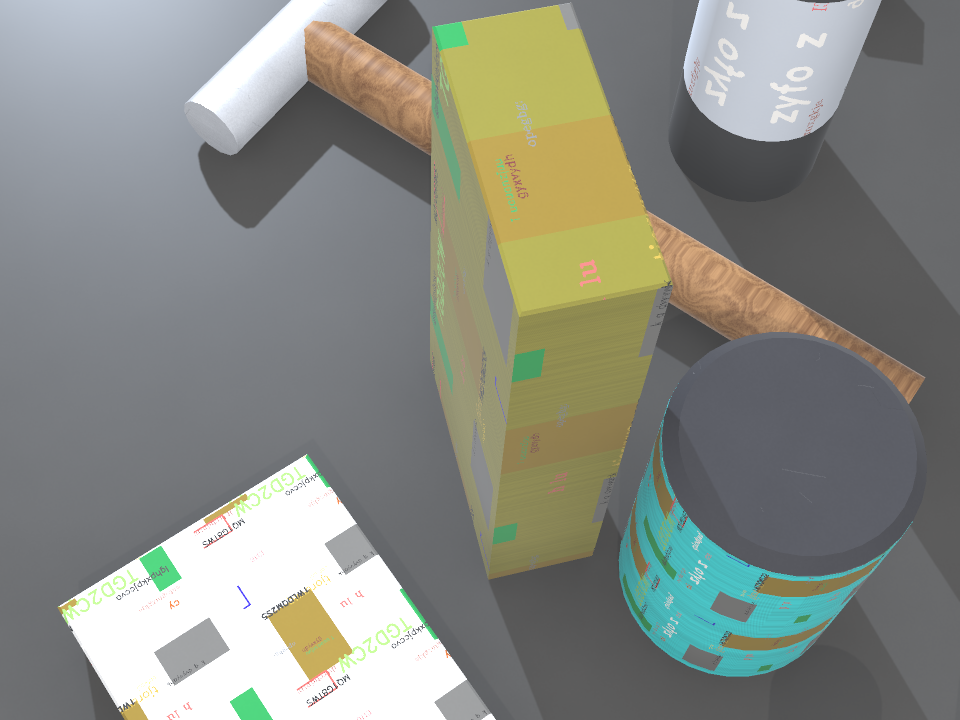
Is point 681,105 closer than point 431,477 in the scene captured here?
No

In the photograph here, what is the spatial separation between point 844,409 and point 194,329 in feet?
0.805

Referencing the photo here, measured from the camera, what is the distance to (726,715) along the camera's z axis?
47.7cm

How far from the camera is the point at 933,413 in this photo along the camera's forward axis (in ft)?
1.739

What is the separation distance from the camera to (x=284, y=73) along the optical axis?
56.5cm

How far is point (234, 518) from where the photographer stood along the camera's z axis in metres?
0.462

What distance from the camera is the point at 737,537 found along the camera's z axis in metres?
0.389

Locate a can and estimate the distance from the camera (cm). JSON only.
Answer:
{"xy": [768, 501], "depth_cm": 39.3}

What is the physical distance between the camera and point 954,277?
0.557 meters

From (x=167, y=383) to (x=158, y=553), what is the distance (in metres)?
0.088

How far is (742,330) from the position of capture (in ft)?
1.713

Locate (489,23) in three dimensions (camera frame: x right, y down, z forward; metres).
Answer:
(0.002, -0.086, 0.370)

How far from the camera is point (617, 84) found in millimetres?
594

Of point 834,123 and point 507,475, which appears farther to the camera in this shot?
point 834,123

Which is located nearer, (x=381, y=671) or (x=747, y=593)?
(x=747, y=593)

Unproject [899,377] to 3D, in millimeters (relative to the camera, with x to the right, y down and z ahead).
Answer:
(146, 6, 508)

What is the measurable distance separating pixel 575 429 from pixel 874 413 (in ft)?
0.278

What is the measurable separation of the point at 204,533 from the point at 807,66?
0.255 metres
